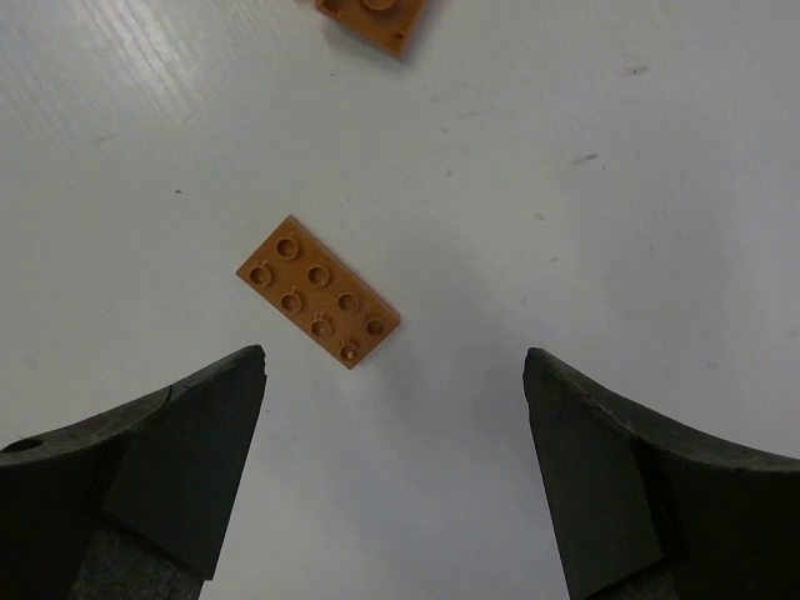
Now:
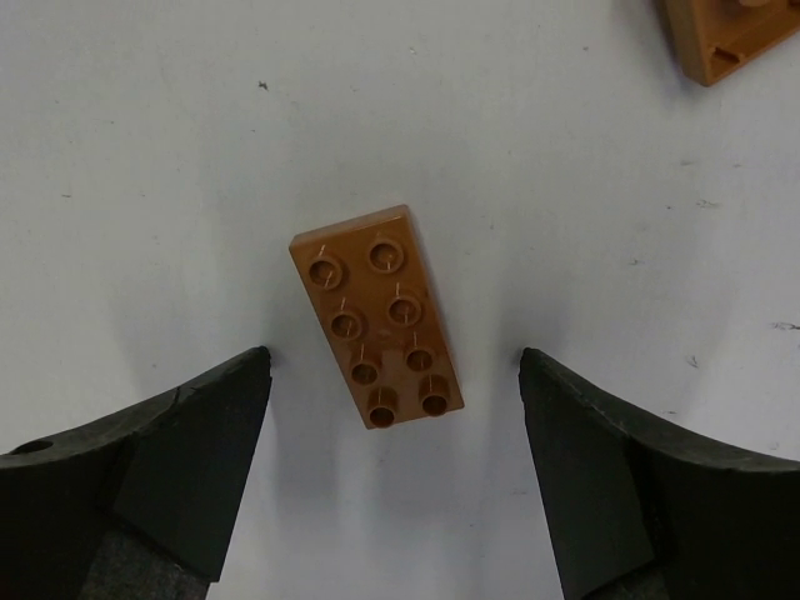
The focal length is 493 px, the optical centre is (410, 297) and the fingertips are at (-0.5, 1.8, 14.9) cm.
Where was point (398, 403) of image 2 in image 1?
[358, 342]
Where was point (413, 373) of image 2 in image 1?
[354, 316]
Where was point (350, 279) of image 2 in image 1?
[276, 272]
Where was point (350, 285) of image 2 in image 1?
[278, 276]
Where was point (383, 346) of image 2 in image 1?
[324, 306]
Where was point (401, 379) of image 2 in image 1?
[348, 322]
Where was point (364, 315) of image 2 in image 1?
[297, 291]
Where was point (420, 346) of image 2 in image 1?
[343, 293]
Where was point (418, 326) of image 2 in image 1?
[333, 282]
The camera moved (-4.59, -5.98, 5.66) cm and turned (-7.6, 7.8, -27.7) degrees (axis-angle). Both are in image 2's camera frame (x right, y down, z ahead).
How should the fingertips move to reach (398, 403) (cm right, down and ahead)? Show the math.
Match in image 1: (358, 342)
Lens distortion: small
With the camera's turn undone = (358, 342) rotated by (7.6, -7.8, 27.7) degrees = (291, 233)
Shift in y = 233 - 403 = -170 px
Pixels from centre = 233 - 297 = -64 px
Depth = (focal length * move down - pixels from centre * move ahead) / shift = (493 * (-5.98) - (-64) * 5.66) / (-170) = (-2948.14 - (-362.24)) / (-170) = -2585.9 / (-170) = 15.2 cm
Right of the camera = (x - centre x) * depth / focal length = (398 - 410) * 15.2 / 493 = -0.4 cm
Down from the camera = (y - centre y) * depth / focal length = (403 - 297) * 15.2 / 493 = 3.3 cm
From the fingertips = (right, down, depth) - fingertips = (-0.4, 3.3, 15.2) - (-0.5, 1.8, 14.9) = (0.1, 1.5, 0.3) cm
Between the fingers? maybe
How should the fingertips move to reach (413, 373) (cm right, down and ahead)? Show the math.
Match in image 1: (354, 316)
Lens distortion: small
With the camera's turn undone = (354, 316) rotated by (7.6, -7.8, 27.7) degrees = (300, 207)
Shift in y = 207 - 373 = -166 px
Pixels from centre = 207 - 297 = -90 px
Depth = (focal length * move down - pixels from centre * move ahead) / shift = (493 * (-5.98) - (-90) * 5.66) / (-166) = (-2948.14 - (-509.4)) / (-166) = -2438.74 / (-166) = 14.7 cm
Right of the camera = (x - centre x) * depth / focal length = (413 - 410) * 14.7 / 493 = 0.1 cm
Down from the camera = (y - centre y) * depth / focal length = (373 - 297) * 14.7 / 493 = 2.3 cm
From the fingertips = (right, down, depth) - fingertips = (0.1, 2.3, 14.7) - (-0.5, 1.8, 14.9) = (0.6, 0.5, -0.2) cm
Between the fingers? yes
